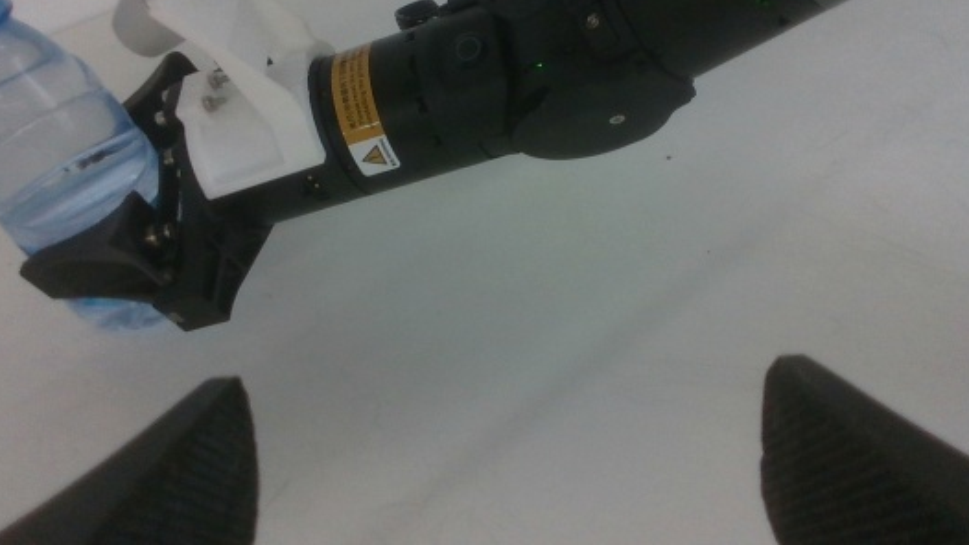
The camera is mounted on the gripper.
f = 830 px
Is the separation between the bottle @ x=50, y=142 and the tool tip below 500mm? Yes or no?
yes
